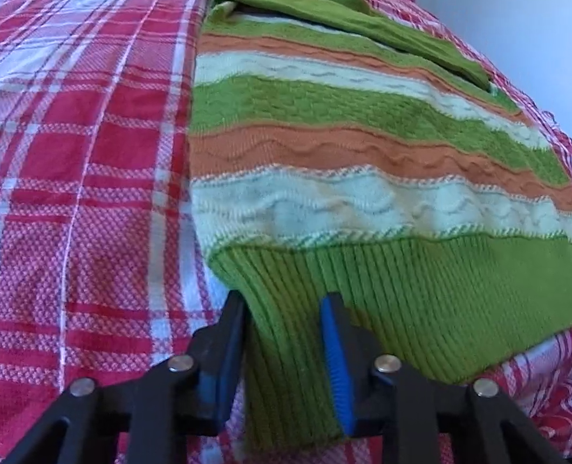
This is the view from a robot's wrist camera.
[INFO] the knitted sweater at pixel column 346, row 151 distance from lens: 6.3 inches
